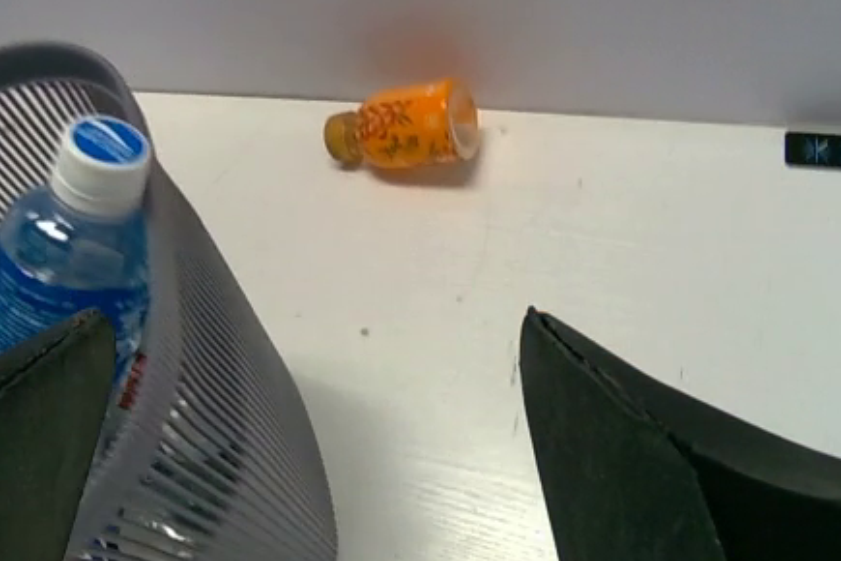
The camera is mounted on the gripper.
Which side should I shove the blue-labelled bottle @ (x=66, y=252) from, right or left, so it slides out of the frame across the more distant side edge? left
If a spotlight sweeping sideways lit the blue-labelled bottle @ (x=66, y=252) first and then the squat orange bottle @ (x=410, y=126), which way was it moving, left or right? right
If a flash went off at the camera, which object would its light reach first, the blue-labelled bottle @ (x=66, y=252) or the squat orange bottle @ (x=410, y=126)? the blue-labelled bottle
